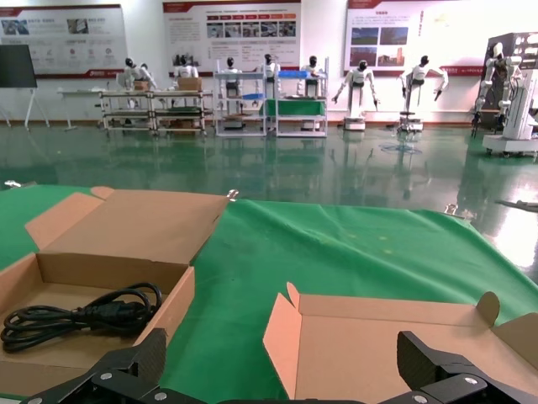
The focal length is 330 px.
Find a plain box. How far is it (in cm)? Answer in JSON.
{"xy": [186, 83], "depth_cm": 519.0}
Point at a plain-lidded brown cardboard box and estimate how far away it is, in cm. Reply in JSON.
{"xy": [107, 241], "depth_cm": 50.7}
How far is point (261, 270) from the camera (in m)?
0.54
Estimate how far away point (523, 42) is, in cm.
462.3
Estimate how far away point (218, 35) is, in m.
5.54
